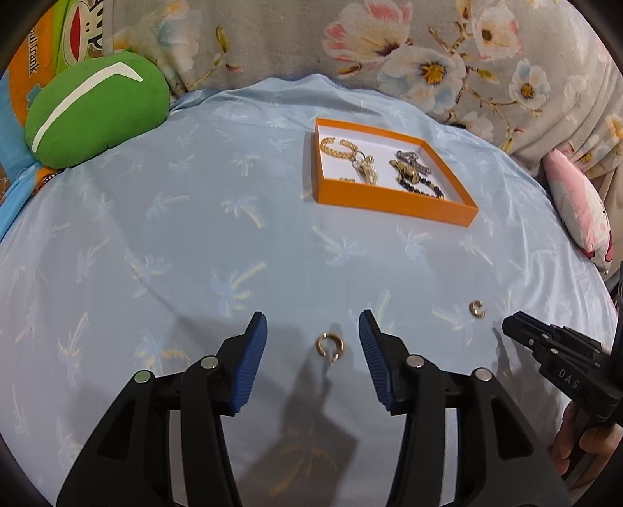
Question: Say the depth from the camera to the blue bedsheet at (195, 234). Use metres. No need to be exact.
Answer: 0.19 metres.

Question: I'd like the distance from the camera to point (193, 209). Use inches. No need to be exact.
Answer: 8 inches.

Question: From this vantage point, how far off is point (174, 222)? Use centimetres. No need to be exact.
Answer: 20 centimetres.

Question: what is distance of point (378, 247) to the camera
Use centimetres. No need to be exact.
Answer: 22 centimetres.

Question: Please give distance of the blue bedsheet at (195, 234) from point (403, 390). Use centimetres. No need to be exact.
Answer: 20 centimetres.

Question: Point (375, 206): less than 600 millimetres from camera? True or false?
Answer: True.

